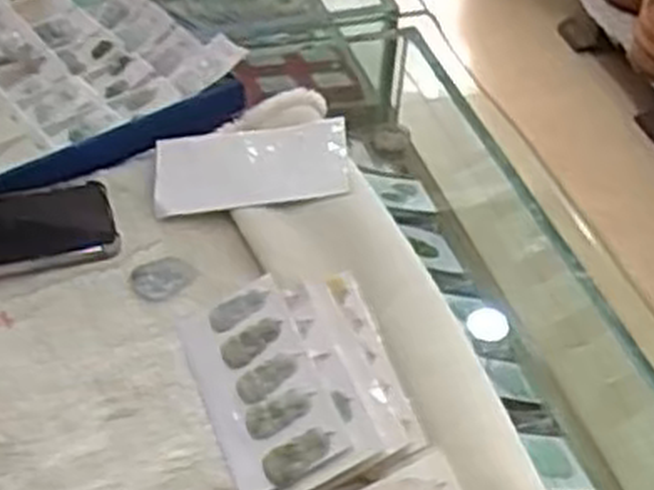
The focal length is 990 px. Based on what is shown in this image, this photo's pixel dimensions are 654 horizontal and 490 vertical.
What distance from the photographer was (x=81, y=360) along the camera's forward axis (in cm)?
67.2

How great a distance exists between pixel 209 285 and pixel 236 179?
0.324ft

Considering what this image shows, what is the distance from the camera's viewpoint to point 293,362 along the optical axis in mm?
651

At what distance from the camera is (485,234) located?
0.955 meters

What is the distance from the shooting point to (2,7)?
943 millimetres

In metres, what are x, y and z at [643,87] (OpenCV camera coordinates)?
(0.769, -0.382, 2.435)

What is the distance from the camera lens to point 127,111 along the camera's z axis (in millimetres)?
840

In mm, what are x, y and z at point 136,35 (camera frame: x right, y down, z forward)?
(-176, -192, 909)

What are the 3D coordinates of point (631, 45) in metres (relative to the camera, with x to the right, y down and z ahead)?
(0.730, -0.477, 2.402)

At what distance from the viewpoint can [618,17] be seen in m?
2.468

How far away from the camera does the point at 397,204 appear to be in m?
0.956

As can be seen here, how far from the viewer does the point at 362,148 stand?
1057 millimetres

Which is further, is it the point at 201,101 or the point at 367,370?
the point at 201,101

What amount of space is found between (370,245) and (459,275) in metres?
0.205

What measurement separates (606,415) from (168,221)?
392 mm

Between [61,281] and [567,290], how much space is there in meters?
0.452

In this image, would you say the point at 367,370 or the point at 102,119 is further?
the point at 102,119

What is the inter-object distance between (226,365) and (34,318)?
14.8 centimetres

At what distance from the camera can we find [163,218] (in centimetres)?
77.4

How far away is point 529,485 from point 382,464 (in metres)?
0.092
